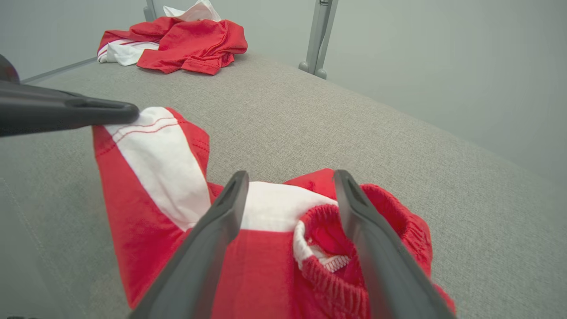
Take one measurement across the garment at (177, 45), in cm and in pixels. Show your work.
Real size ~ 27.0 cm
Edges: (101, 41), (246, 49)
Size in the image = sqrt((246 - 101)**2 + (49 - 41)**2) = 145 px
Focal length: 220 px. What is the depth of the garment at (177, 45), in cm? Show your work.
Distance = focal length * real size / size in the image = 220 * 27.0 / 145 = 41.0 cm
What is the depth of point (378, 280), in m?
0.061
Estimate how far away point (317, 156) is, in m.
0.254
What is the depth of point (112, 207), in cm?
11.6
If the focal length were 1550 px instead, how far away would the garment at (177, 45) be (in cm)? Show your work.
Distance = focal length * real size / size in the image = 1550 * 27.0 / 145 = 288.6 cm
